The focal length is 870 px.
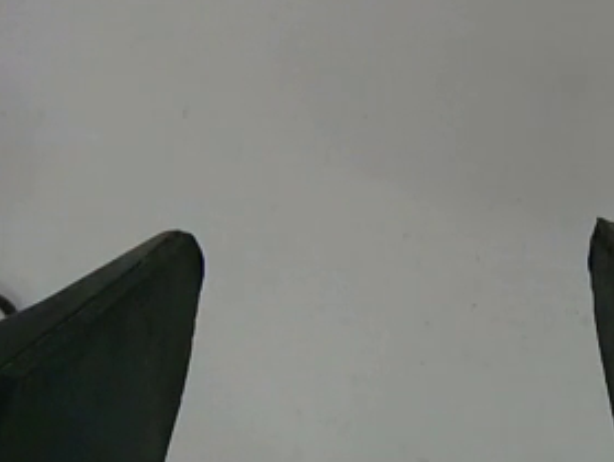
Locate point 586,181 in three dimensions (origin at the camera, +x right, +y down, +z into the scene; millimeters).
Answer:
(113, -20, 342)

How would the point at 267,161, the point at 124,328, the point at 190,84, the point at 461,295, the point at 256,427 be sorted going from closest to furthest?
the point at 124,328 → the point at 461,295 → the point at 256,427 → the point at 267,161 → the point at 190,84

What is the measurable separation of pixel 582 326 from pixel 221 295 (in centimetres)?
16.1

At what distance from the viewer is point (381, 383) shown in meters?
0.363

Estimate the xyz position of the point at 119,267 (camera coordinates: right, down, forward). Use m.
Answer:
(-0.026, 0.005, 0.128)

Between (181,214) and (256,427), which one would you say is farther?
(181,214)

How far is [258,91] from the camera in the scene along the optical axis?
42.0 centimetres

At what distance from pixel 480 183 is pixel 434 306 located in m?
0.055

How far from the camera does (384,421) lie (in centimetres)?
36.0

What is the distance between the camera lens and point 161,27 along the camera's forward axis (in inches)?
17.88

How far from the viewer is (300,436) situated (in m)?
0.374

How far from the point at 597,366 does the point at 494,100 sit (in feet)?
0.389

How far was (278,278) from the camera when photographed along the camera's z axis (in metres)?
0.394

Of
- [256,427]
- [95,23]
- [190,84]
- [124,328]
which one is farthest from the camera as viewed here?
[95,23]

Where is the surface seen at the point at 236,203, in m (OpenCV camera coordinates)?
(-0.032, -0.013, 0.412)

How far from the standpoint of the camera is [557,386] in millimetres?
332

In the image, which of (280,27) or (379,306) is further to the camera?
(280,27)

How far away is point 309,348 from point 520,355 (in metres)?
0.091

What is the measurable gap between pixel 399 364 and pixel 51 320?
26.7 cm

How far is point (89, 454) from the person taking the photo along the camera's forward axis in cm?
10.8

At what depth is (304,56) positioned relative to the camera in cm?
41.3

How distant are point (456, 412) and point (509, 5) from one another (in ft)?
0.575

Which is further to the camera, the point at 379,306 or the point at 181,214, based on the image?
the point at 181,214
